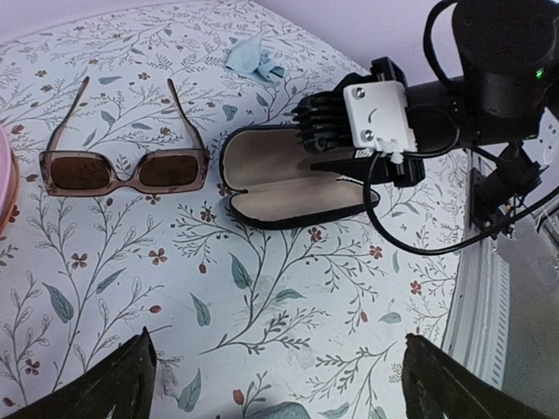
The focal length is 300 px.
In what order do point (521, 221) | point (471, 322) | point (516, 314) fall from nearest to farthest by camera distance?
point (471, 322)
point (516, 314)
point (521, 221)

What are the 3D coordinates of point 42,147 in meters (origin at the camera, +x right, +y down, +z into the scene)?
(-0.224, -0.055, 0.220)

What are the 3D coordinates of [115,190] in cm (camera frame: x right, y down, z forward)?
(-13.8, -1.3, 23.0)

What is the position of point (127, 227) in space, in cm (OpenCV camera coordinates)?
(-11.9, 1.8, 21.7)

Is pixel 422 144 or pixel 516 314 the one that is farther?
pixel 516 314

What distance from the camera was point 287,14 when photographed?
0.69m

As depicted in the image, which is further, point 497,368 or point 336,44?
point 336,44

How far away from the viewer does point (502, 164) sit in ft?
1.38

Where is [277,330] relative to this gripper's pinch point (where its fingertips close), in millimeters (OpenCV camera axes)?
(0, 44, 122)

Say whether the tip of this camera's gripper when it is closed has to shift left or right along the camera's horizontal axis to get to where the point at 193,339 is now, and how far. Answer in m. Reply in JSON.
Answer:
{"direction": "left", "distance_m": 0.059}

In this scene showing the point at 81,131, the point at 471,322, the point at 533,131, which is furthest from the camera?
the point at 471,322

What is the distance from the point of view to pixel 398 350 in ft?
0.79

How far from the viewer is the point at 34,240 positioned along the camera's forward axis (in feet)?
0.58

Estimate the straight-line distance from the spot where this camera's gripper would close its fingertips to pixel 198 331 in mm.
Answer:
120

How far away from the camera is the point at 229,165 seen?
260mm

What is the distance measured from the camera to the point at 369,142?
0.16 m

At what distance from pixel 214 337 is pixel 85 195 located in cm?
15.6

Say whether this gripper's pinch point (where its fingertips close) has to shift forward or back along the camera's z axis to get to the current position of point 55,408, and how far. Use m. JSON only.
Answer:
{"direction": "back", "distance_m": 0.048}

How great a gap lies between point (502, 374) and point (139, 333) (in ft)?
1.35

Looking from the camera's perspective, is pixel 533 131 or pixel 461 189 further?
pixel 461 189

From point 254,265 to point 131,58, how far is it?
0.33 meters

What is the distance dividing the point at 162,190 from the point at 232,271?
9.2cm

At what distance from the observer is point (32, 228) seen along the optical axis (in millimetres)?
180

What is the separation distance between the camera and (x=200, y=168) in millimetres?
247

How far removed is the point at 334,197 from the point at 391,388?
0.19 meters

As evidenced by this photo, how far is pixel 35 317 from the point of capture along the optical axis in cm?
14.8

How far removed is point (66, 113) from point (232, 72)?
0.24 m
